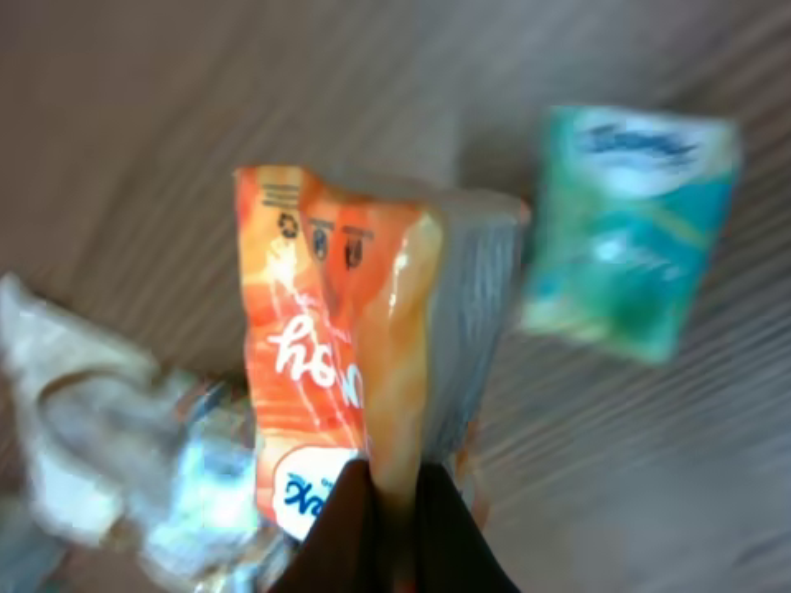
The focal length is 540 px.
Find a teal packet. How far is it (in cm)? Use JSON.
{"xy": [640, 167], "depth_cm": 15.1}
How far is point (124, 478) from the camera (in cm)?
27.9
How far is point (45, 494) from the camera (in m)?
0.305
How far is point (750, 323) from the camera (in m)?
0.180
